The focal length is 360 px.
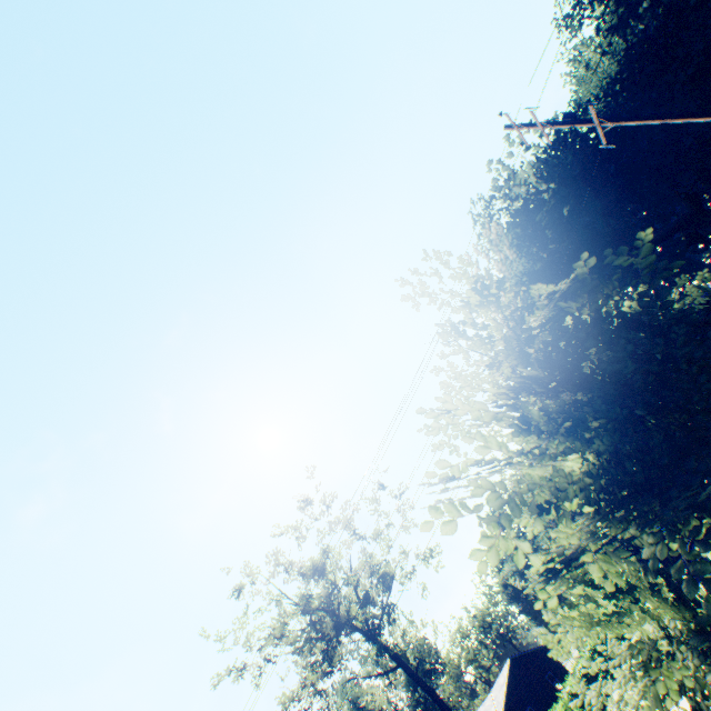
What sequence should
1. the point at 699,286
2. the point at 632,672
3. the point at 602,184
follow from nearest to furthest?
the point at 632,672, the point at 699,286, the point at 602,184

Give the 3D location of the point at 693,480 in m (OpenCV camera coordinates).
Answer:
(1.43, 0.53, 1.50)

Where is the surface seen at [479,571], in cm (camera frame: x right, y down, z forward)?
(53, 92, 151)

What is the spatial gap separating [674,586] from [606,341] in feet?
3.96

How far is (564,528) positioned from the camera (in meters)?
1.69

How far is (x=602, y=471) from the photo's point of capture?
65.8 inches

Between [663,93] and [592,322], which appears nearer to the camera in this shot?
[592,322]

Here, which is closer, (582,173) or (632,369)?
(632,369)

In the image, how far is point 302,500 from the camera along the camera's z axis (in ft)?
88.5

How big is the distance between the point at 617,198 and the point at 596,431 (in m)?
46.6

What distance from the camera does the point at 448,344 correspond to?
2.48 meters

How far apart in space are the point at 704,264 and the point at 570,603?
62.9 m

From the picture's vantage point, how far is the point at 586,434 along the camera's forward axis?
6.64 ft

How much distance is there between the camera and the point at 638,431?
6.00 ft

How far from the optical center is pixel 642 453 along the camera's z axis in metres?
1.73

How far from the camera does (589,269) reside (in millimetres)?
45000

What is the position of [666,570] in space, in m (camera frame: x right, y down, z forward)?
(1.44, 1.00, 1.65)

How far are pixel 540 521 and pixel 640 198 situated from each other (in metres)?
46.7

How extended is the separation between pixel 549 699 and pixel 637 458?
4909 centimetres

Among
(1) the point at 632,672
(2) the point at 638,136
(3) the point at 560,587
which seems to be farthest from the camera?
(2) the point at 638,136

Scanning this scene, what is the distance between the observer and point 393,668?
25703mm

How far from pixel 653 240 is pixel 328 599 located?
163 ft

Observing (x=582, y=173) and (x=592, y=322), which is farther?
(x=582, y=173)
